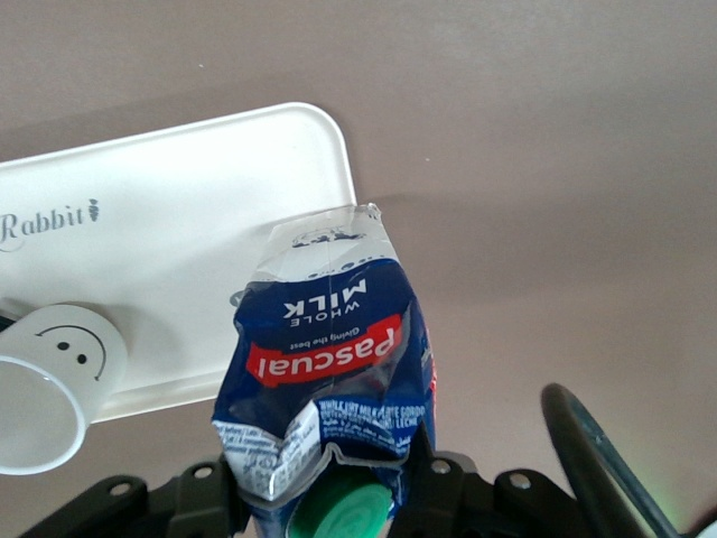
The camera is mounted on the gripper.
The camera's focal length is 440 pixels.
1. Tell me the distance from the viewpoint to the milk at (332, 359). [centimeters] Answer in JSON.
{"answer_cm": 12.5}
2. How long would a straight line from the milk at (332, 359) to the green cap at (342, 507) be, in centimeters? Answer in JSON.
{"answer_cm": 3.8}
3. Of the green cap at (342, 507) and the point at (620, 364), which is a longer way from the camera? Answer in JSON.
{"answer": "point at (620, 364)"}
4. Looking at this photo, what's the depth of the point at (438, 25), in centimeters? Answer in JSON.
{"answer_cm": 30.0}
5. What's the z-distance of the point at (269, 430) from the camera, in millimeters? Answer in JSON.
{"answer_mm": 108}
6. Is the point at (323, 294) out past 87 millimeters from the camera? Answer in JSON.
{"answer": true}
